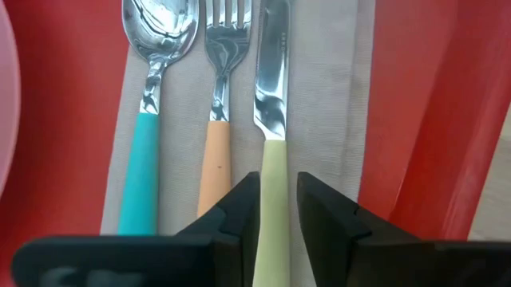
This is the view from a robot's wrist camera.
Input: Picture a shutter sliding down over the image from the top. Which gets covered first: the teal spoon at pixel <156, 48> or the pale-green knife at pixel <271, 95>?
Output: the teal spoon
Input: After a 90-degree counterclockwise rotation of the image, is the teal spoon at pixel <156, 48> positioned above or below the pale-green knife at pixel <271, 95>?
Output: below
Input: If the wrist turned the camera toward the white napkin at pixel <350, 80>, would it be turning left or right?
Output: right
